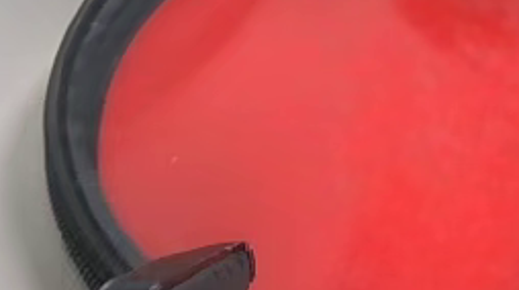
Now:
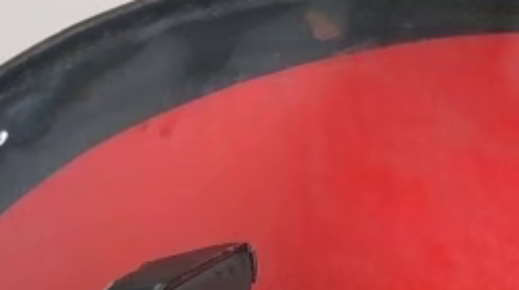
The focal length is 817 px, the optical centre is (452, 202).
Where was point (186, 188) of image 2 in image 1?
out of view
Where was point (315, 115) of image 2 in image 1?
out of view
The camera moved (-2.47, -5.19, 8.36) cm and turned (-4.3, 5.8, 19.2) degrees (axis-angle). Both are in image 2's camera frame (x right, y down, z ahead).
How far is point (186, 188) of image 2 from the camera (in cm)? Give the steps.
Match in image 1: out of view, so can't triangulate
Depth by eye ≈ 11.3 cm
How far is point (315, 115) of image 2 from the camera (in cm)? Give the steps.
Match in image 1: out of view, so can't triangulate
Depth by eye ≈ 11.8 cm
